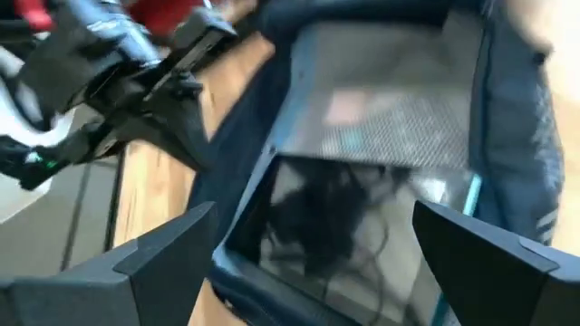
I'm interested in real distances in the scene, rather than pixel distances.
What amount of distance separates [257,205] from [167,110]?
0.410 feet

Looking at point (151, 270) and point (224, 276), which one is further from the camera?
point (224, 276)

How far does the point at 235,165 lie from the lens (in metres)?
0.314

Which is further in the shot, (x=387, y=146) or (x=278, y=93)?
(x=278, y=93)

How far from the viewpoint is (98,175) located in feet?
1.687

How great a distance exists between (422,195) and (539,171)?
0.243 feet

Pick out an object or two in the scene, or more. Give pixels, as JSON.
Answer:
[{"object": "grey mesh pocket", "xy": [390, 118]}]

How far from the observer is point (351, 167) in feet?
0.876

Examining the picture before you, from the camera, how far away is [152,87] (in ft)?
0.746

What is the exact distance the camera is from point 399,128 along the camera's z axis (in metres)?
0.262

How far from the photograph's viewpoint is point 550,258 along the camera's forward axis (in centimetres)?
6.5

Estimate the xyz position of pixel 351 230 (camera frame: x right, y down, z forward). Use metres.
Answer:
(0.050, 0.055, 0.243)

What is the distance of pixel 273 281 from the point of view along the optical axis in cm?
25.0

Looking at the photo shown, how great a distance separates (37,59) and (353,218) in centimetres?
24.6

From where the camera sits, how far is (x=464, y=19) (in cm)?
25.9

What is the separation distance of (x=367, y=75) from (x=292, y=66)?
3.78 inches

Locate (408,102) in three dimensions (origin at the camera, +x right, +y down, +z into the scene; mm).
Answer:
(109, -57, 270)

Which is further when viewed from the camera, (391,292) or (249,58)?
(249,58)
